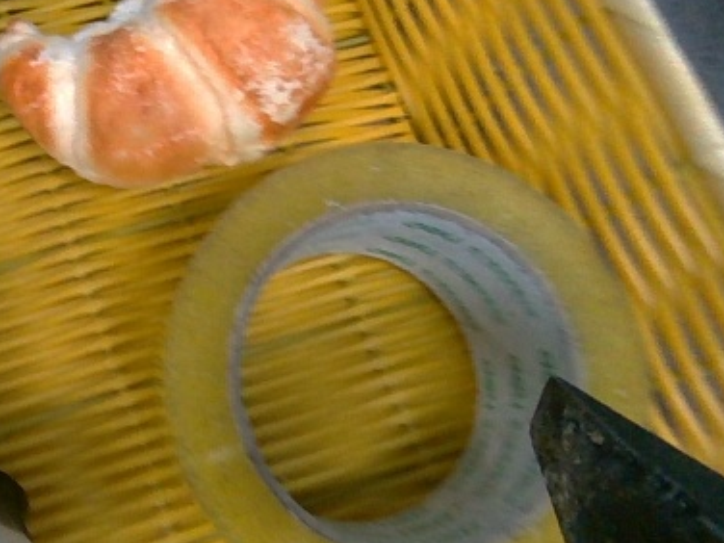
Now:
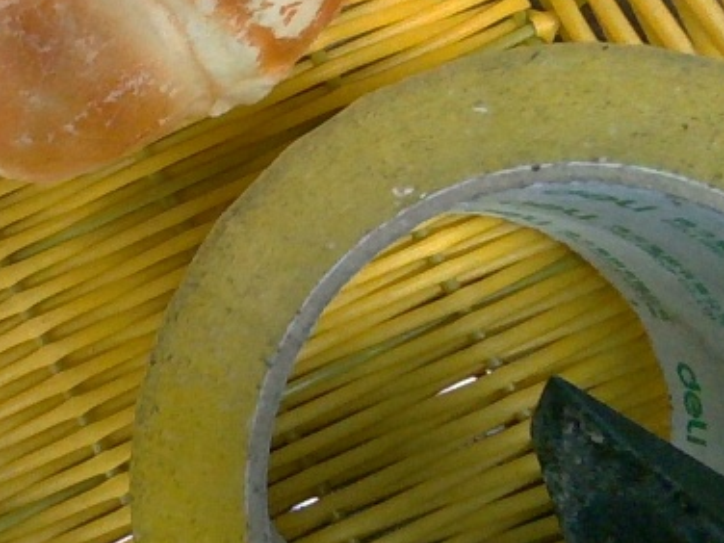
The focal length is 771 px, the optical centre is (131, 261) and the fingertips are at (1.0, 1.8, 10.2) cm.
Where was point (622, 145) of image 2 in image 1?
[443, 197]
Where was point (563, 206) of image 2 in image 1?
[417, 243]
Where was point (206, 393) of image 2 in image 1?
[215, 291]
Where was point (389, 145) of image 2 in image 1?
[327, 179]
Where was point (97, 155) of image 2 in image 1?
[157, 173]
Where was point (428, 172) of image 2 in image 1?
[345, 195]
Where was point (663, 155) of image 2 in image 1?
[462, 205]
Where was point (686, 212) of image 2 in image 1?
[475, 241]
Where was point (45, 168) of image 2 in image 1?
[126, 176]
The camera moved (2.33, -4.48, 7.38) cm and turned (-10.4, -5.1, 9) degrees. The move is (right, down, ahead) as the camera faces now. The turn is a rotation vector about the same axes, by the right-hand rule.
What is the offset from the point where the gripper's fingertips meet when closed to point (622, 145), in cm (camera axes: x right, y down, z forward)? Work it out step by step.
Match in image 1: (443, 197)
Lens distortion: small
With the camera's turn undone = (443, 197) rotated by (10.4, 5.1, -9) degrees = (514, -12)
Shift in y = -12 - 145 = -157 px
Pixels from centre = -12 - 261 = -273 px
Depth = (focal length × move down - pixels from centre × move ahead) / shift = (771 × (-4.48) - (-273) × 7.38) / (-157) = (-3454.08 - (-2014.74)) / (-157) = -1439.34 / (-157) = 9.2 cm
Right of the camera = (x - centre x) × depth / focal length = (622 - 131) × 9.2 / 771 = 5.9 cm
Down from the camera = (y - centre y) × depth / focal length = (145 - 261) × 9.2 / 771 = -1.4 cm
Offset = (right, down, depth) - fingertips = (5.9, -1.4, 9.2) - (1.0, 1.8, 10.2) = (4.9, -3.2, -1.0) cm
Between the fingers? no
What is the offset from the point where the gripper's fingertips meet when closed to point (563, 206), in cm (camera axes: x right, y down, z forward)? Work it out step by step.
Match in image 1: (417, 243)
Lens distortion: small
With the camera's turn undone = (417, 243) rotated by (10.4, 5.1, -9) degrees = (489, 44)
Shift in y = 44 - 206 = -162 px
Pixels from centre = 44 - 261 = -217 px
Depth = (focal length × move down - pixels from centre × move ahead) / shift = (771 × (-4.48) - (-217) × 7.38) / (-162) = (-3454.08 - (-1601.46)) / (-162) = -1852.62 / (-162) = 11.4 cm
Right of the camera = (x - centre x) × depth / focal length = (563 - 131) × 11.4 / 771 = 6.4 cm
Down from the camera = (y - centre y) × depth / focal length = (206 - 261) × 11.4 / 771 = -0.8 cm
Offset = (right, down, depth) - fingertips = (6.4, -0.8, 11.4) - (1.0, 1.8, 10.2) = (5.4, -2.6, 1.2) cm
Between the fingers? no
